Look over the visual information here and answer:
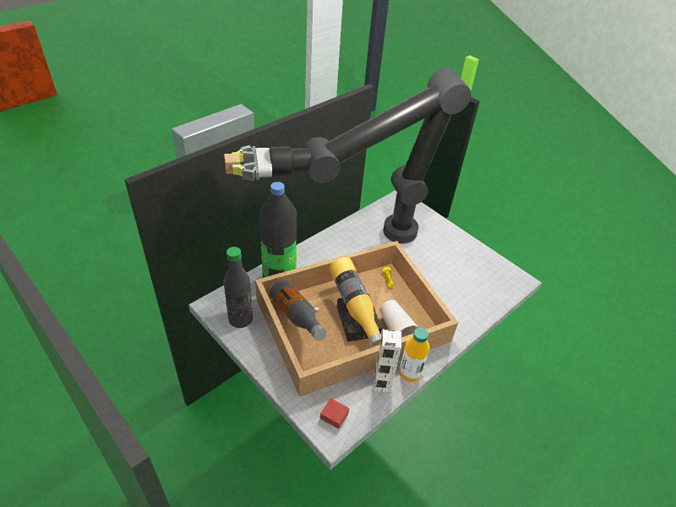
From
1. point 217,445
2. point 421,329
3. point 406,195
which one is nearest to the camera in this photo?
point 421,329

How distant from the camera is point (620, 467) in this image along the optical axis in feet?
6.114

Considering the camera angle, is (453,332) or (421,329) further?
(453,332)

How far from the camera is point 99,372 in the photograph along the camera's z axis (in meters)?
2.004

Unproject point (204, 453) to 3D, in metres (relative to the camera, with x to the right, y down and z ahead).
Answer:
(-0.455, 0.679, 1.808)

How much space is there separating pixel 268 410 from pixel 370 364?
33.81 inches

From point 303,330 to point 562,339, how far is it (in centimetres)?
142.0

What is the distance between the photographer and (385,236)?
1.557 m

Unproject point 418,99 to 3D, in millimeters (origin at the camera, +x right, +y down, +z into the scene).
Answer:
(190, -364, 1255)

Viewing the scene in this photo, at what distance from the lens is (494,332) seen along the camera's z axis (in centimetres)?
225.7

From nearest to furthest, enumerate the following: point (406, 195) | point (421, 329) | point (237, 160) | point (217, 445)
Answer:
point (421, 329) < point (237, 160) < point (406, 195) < point (217, 445)

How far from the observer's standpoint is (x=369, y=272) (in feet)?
4.759

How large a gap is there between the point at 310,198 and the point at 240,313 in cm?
59.1

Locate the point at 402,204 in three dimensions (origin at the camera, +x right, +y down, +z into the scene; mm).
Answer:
(179, -134, 1471)

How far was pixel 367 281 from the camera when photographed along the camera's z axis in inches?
56.12

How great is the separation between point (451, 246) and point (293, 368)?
644mm

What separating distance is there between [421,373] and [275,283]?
413mm

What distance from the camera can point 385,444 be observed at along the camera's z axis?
1.870 meters

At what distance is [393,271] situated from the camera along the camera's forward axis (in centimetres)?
145.8

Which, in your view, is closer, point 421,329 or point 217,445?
point 421,329

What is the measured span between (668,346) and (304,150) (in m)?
1.901

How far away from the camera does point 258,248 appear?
5.551 feet
